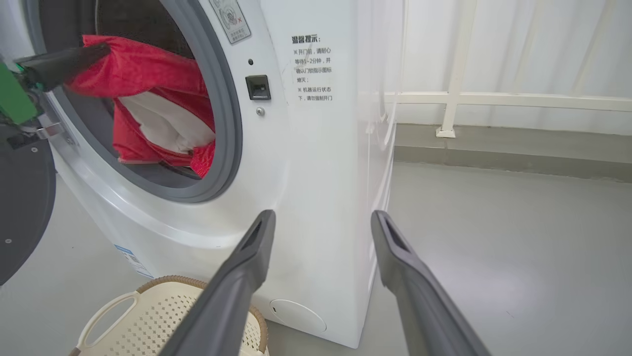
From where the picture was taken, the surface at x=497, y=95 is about 815 millimeters away.
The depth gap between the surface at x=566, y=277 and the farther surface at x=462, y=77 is 325 millimeters.
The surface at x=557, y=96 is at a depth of 762 millimeters.
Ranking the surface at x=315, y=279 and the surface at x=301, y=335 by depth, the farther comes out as the surface at x=301, y=335.
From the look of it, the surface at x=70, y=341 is 493 millimeters from the camera.
